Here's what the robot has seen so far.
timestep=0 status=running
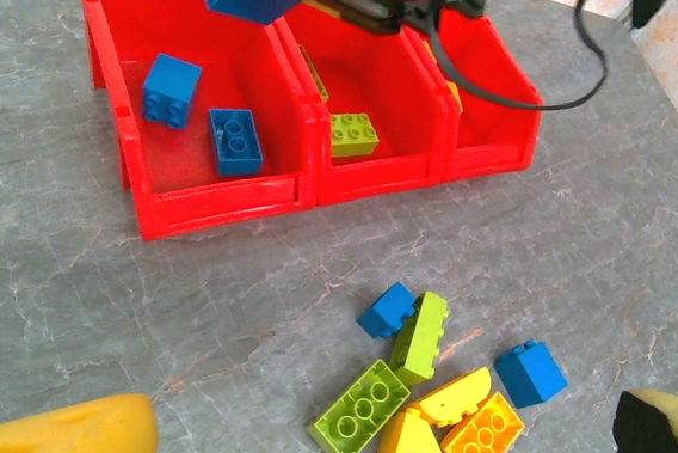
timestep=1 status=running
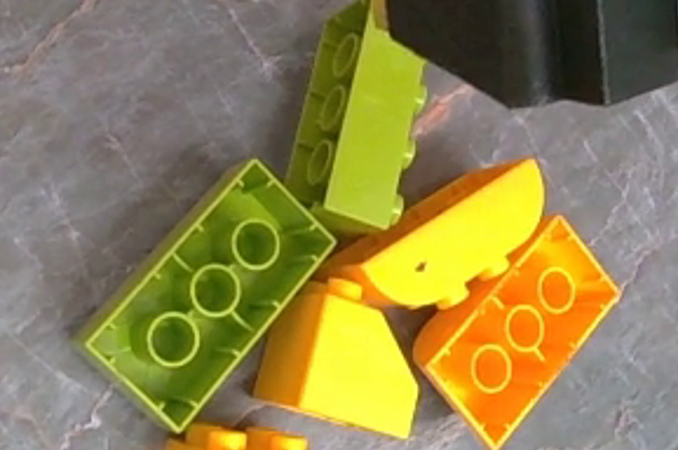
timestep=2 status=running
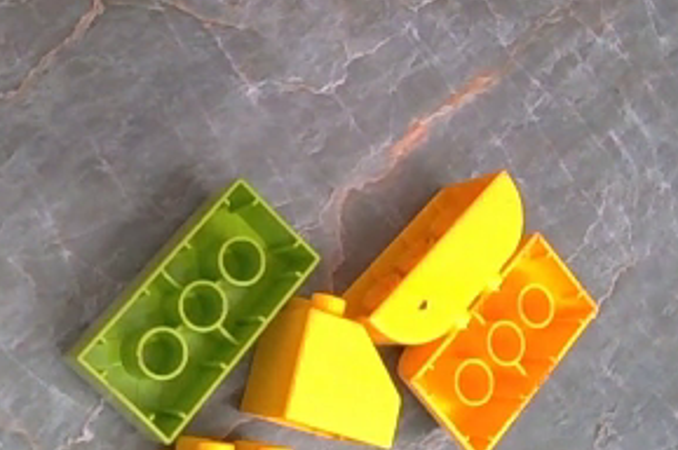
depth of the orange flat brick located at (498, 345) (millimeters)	272
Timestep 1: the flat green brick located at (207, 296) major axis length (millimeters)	64
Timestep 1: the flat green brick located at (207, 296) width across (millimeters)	34
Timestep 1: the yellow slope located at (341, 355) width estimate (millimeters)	37
